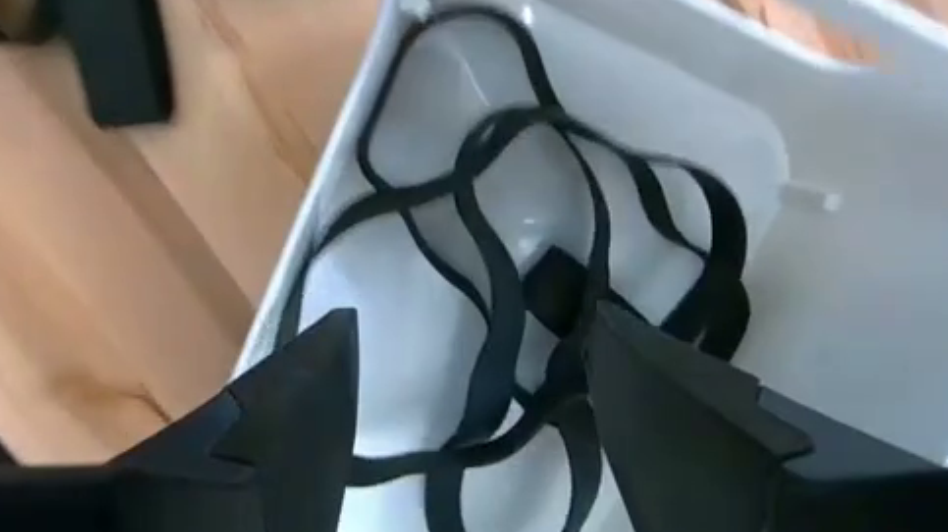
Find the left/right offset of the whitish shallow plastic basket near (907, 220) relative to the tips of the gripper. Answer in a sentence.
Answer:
I'd say 10.4 centimeters to the right.
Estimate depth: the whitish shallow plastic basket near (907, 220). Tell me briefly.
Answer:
Looks like 14.9 centimeters.
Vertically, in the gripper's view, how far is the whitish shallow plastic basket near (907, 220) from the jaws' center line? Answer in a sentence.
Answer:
Offset is 0.4 centimeters up.
